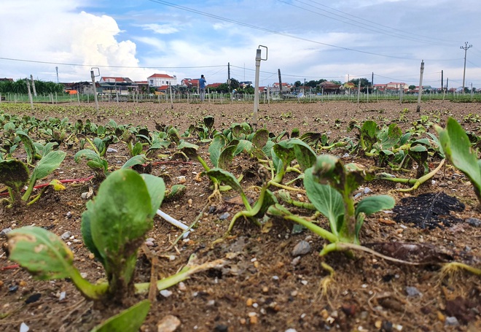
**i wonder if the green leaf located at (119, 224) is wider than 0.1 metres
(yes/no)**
no

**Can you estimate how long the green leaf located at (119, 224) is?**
roughly 0.093 metres

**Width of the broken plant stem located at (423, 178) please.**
roughly 0.008 metres

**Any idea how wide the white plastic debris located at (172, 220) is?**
roughly 0.006 metres

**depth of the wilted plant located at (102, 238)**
roughly 0.362 metres

